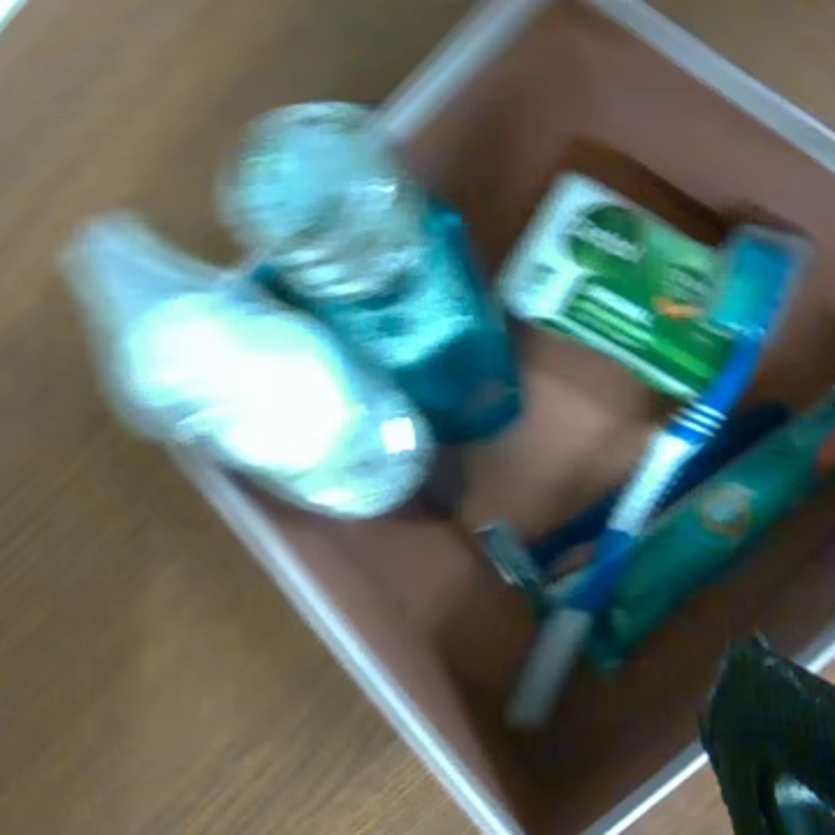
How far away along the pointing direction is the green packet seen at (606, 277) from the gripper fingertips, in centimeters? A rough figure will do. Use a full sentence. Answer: The fingertips would come level with the green packet seen at (606, 277) after a forward move of 19 cm.
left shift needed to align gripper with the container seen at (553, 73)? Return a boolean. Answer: False
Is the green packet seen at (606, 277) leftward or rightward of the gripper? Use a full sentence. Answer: To center on the green packet seen at (606, 277), the arm must translate right.
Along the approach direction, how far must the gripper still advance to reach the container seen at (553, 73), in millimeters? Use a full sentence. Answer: In the gripper's forward direction, the gap from the tips to the container seen at (553, 73) measures 233 mm.
